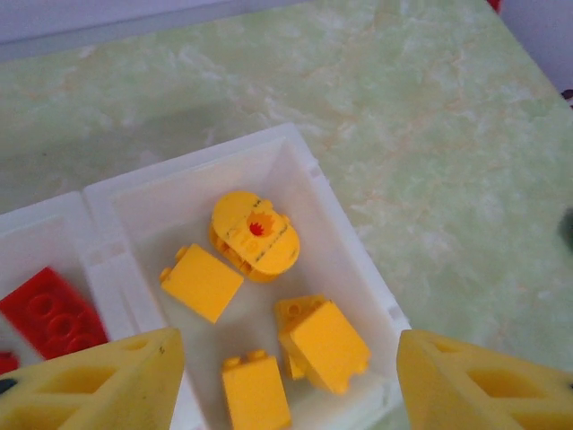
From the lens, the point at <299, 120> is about 311 mm away.
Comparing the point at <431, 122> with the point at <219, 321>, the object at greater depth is the point at <431, 122>.
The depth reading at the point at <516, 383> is 68 mm.
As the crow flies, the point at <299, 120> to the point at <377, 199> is 97 mm.
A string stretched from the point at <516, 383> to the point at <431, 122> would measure 325 mm.
